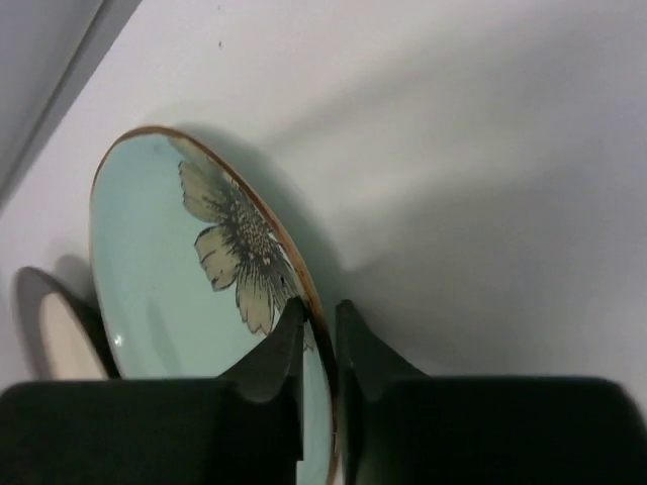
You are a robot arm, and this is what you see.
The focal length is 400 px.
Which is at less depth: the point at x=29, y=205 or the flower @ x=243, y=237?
the flower @ x=243, y=237
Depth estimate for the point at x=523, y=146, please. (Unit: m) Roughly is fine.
approx. 0.10m
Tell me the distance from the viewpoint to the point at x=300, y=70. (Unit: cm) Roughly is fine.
approx. 14cm
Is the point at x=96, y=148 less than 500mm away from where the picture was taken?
yes
